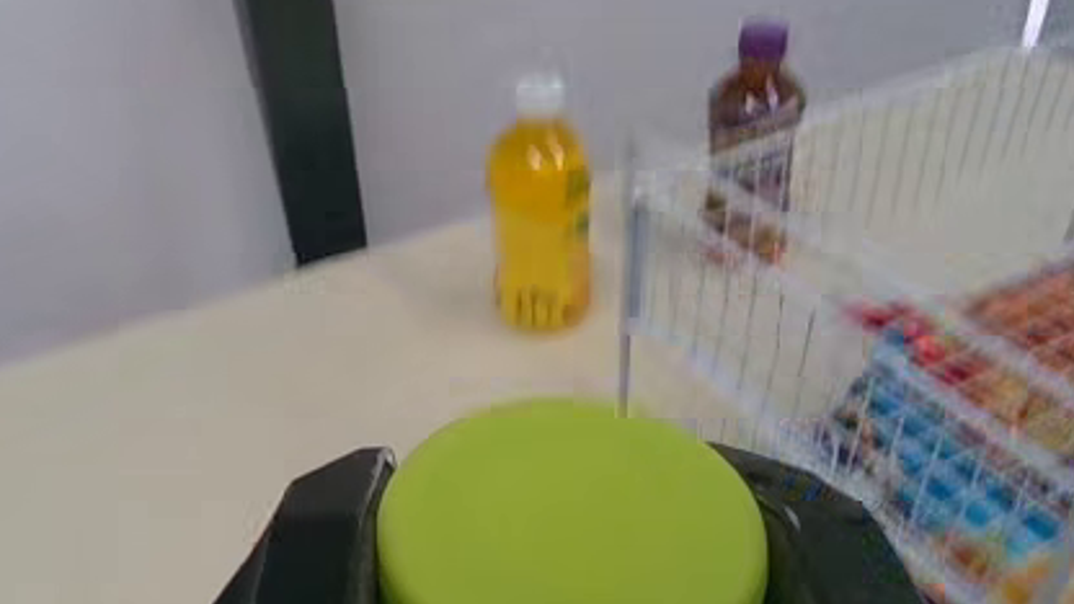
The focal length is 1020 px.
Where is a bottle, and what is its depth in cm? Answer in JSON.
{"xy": [538, 163], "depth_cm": 58.0}
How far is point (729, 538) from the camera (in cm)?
7.7
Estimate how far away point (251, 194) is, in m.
0.84
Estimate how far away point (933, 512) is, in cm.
36.0
